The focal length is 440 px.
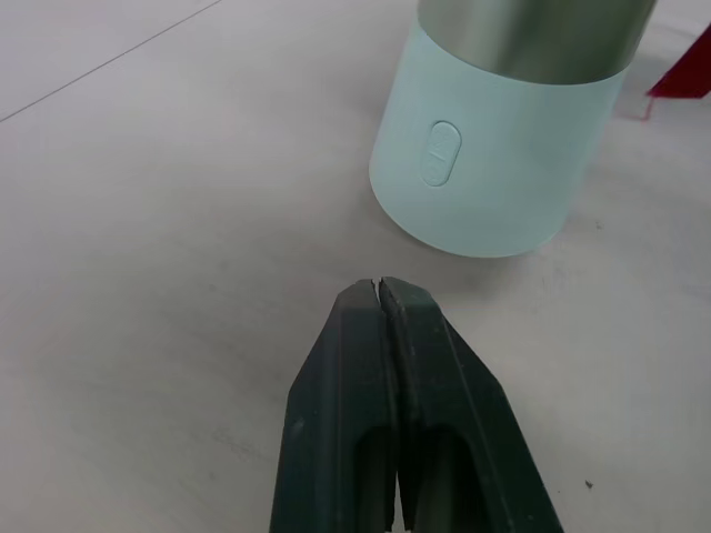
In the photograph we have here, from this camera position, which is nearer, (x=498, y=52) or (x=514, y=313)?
(x=498, y=52)

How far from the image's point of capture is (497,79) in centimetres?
12.1

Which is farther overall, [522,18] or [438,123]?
[438,123]

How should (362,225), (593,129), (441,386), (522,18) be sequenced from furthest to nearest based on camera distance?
(362,225) > (593,129) > (522,18) > (441,386)

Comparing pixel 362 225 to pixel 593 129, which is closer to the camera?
pixel 593 129

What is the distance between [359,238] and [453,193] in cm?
4.8

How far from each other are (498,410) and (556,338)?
0.365ft

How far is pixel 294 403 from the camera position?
6.3 centimetres

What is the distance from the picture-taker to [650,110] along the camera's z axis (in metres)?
0.243

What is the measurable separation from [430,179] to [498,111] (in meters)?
0.032

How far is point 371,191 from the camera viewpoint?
195 millimetres

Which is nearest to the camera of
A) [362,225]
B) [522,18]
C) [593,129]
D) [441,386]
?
[441,386]

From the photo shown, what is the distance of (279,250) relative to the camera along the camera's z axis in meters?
0.175

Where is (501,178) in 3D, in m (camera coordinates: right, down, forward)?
(0.047, -0.027, 0.140)

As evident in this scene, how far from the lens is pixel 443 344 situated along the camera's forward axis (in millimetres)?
68

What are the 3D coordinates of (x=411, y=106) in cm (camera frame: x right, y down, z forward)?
(1.8, -5.2, 14.3)

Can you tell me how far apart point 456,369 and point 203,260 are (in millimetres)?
130

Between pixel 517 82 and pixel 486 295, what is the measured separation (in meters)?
0.079

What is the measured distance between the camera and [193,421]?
0.134m

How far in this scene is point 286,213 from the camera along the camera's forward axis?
0.186 meters

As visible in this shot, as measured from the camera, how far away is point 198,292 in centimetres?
16.2

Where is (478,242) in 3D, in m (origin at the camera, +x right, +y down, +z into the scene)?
(0.044, -0.007, 0.156)
